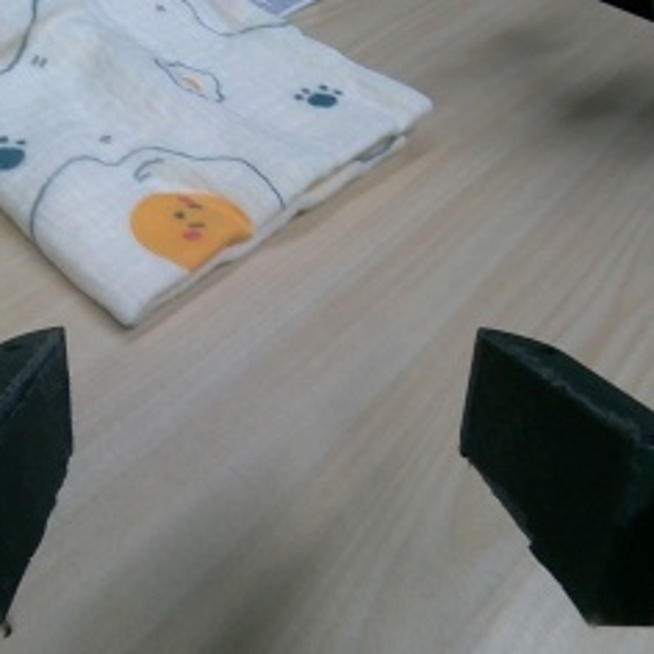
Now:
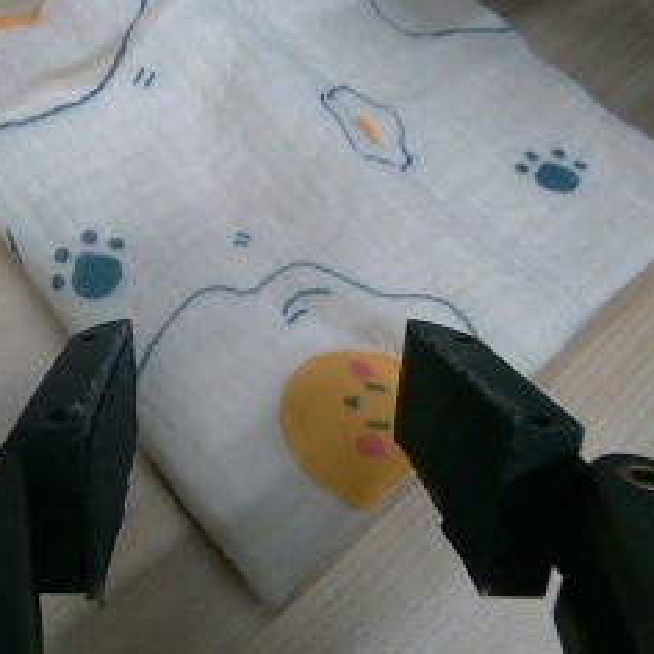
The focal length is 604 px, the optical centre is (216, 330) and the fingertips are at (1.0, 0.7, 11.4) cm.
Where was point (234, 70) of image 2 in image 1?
[98, 51]
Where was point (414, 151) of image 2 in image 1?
[226, 93]
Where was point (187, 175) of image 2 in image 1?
[68, 109]
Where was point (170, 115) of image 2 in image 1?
[57, 80]
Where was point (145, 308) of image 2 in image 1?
[40, 169]
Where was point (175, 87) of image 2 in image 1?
[60, 65]
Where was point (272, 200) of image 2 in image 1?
[126, 117]
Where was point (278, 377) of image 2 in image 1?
[130, 203]
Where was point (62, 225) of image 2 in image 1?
out of view
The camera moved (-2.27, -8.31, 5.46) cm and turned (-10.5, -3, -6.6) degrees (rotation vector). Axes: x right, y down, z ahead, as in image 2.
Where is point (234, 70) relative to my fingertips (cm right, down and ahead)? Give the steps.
Same point in image 1: (98, 51)
Lens distortion: small
With the camera's turn undone = (98, 51) rotated by (10.5, 3, 6.6) degrees = (162, -106)
Parallax in y = -106 - 70 = -176 px
Pixels from centre = -106 - 330 = -436 px
Depth = (focal length * move down - pixels from centre * move ahead) / parallax = (604 * (-8.31) - (-436) * 5.46) / (-176) = (-5019.24 - (-2380.56)) / (-176) = -2638.68 / (-176) = 15.0 cm
Right of the camera = (x - centre x) * depth / focal length = (234 - 216) * 15.0 / 604 = 0.4 cm
Down from the camera = (y - centre y) * depth / focal length = (70 - 330) * 15.0 / 604 = -6.5 cm
From the fingertips = (right, down, depth) - fingertips = (0.4, -6.5, 15.0) - (1.0, 0.7, 11.4) = (-0.6, -7.2, 3.6) cm
Between the fingers? no
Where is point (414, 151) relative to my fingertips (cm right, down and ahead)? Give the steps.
Same point in image 1: (226, 93)
Lens distortion: small
With the camera's turn undone = (226, 93) rotated by (10.5, 3, 6.6) degrees = (297, -42)
Parallax in y = -42 - 151 = -193 px
Pixels from centre = -42 - 330 = -372 px
Depth = (focal length * move down - pixels from centre * move ahead) / parallax = (604 * (-8.31) - (-372) * 5.46) / (-193) = (-5019.24 - (-2031.12)) / (-193) = -2988.12 / (-193) = 15.5 cm
Right of the camera = (x - centre x) * depth / focal length = (414 - 216) * 15.5 / 604 = 5.1 cm
Down from the camera = (y - centre y) * depth / focal length = (151 - 330) * 15.5 / 604 = -4.6 cm
From the fingertips = (right, down, depth) - fingertips = (5.1, -4.6, 15.5) - (1.0, 0.7, 11.4) = (4.1, -5.3, 4.1) cm
Between the fingers? no
